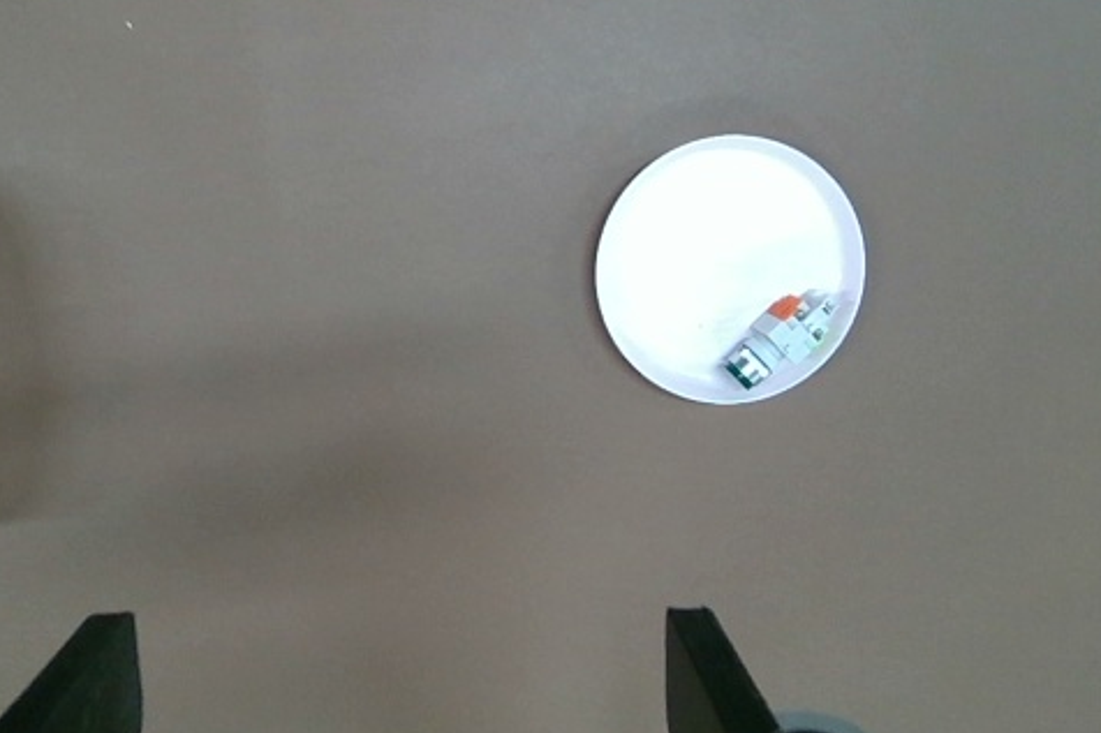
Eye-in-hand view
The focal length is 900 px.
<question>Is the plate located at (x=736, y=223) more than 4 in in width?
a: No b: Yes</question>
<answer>b</answer>
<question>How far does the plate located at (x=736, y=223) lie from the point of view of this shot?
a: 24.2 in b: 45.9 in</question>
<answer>a</answer>
